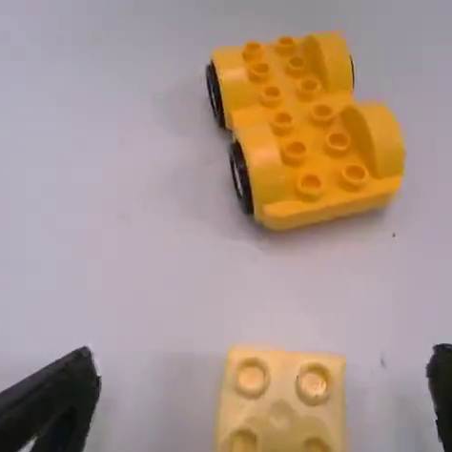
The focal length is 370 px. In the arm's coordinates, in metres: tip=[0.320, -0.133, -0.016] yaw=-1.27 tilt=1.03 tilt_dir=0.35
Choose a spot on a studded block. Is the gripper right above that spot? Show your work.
Studded block: at (278, 411)
Spot straight below the gripper: (264, 368)
Gap right in the picture ~ 0.003 m
Gap up in the picture ~ -0.010 m
Picture right, in the arm's axes = (cos(yaw), sin(yaw)) = (cos(-1.27), sin(-1.27)) = (0.296, -0.955)
Picture up, in the arm's axes = (-sin(yaw), cos(yaw)) = (0.955, 0.296)
Move = gap right * picture right + gap up * picture up = 0.003 * (0.296, -0.955) + (-0.010) * (0.955, 0.296) = (-0.009, -0.006) m
Goal = tip + move = (0.320, -0.133) + (-0.009, -0.006) = (0.311, -0.139) m
Length of the move = sqrt((-0.009)**2 + (-0.006)**2) = 0.011 m
Lined up (within 0.02 m)? 0.011 < 0.02, so yes
